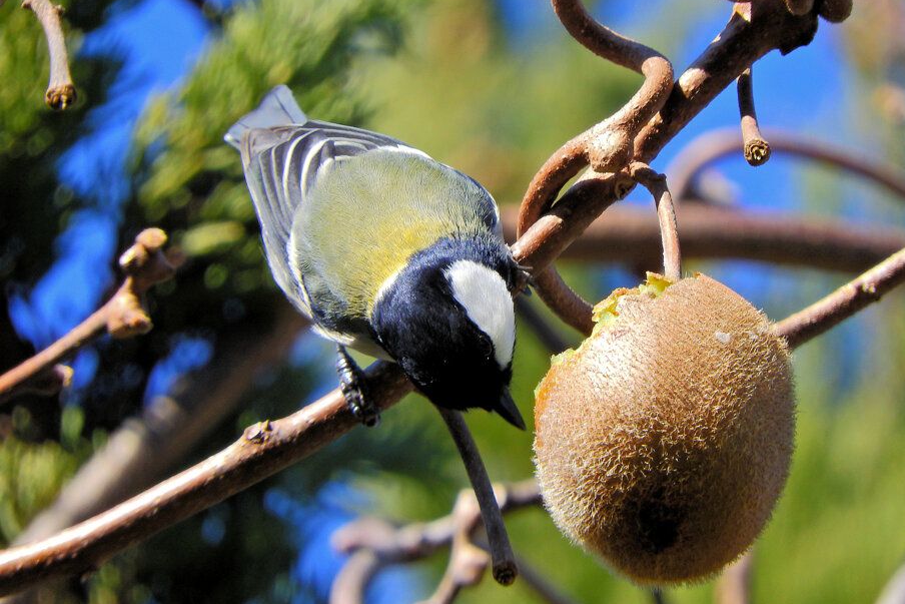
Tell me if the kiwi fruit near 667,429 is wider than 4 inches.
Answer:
No
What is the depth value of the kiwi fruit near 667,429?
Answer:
About 26.2 centimeters
